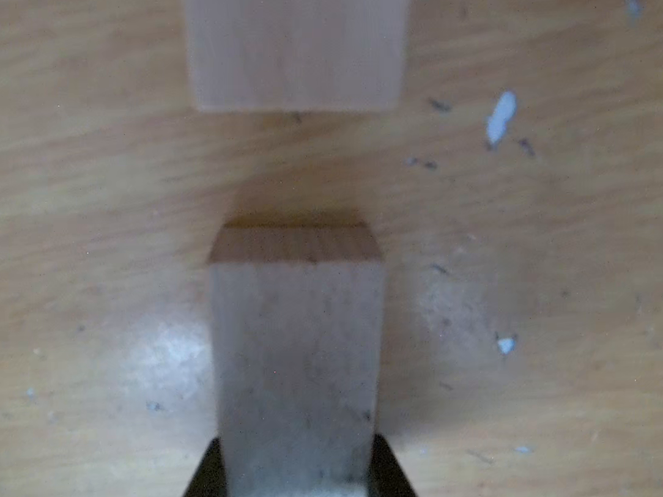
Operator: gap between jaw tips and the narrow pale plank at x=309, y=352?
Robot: 4.0 cm
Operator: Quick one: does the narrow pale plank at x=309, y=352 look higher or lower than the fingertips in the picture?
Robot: higher
